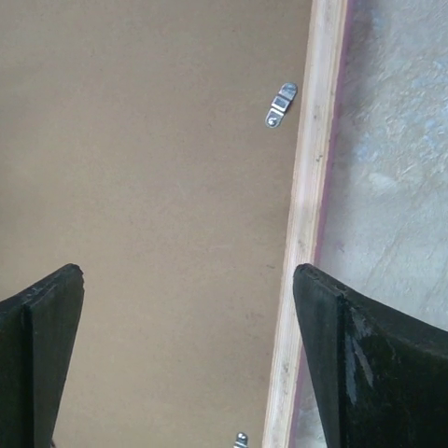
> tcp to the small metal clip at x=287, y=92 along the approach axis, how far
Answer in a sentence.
The approach depth from the fingertips to the small metal clip at x=287, y=92 is about 10.6cm.
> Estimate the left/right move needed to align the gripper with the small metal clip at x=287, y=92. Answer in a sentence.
The TCP must translate sideways to align with the small metal clip at x=287, y=92, by 5.1cm to the right.
